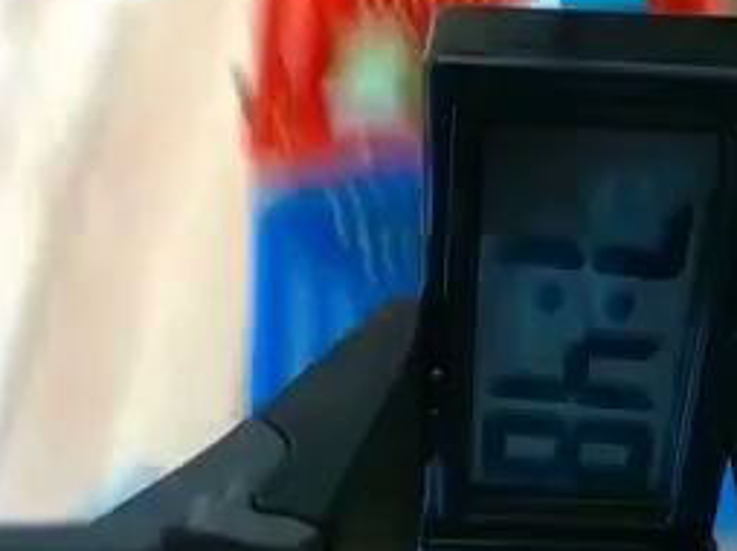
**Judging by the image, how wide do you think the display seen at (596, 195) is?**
It's about 2.3 centimeters across.

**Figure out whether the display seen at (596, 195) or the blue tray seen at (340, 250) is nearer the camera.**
the display

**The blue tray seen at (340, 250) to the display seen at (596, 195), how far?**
It comes to 20.1 centimeters.

